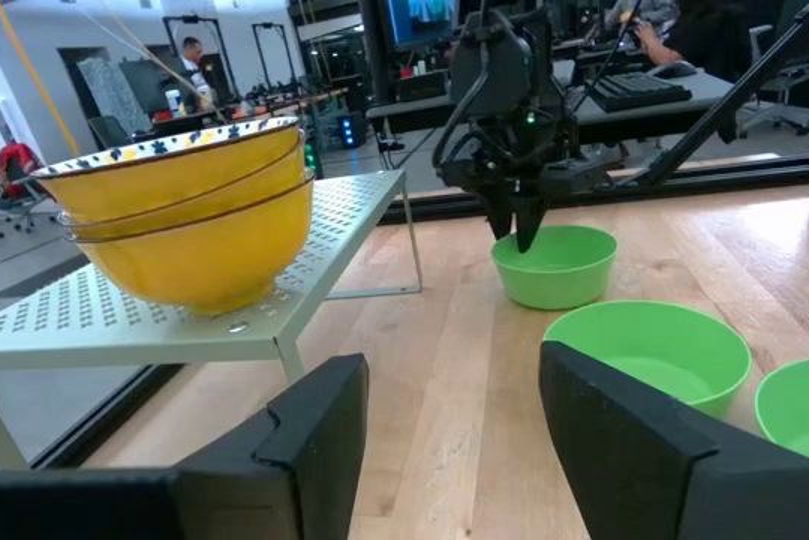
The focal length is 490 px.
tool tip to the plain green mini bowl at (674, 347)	11.6 inches
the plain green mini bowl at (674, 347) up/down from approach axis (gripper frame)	Down by 4.3 inches
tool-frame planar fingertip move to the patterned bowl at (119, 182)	Left by 4.7 inches, up by 1.0 inches
